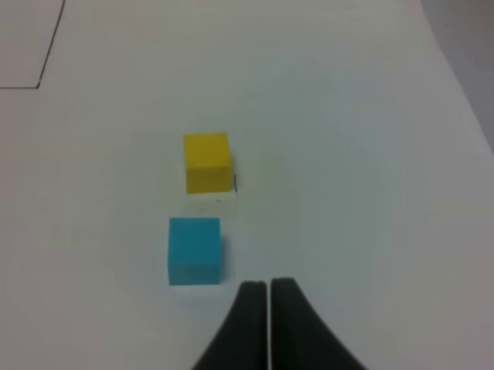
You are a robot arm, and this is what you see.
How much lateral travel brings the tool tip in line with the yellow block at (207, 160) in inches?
1.4 in to the left.
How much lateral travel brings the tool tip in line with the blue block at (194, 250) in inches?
1.7 in to the left.
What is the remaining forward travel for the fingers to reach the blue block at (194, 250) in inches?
Around 8.2 in.
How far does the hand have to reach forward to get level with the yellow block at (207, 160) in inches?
Around 11.1 in.
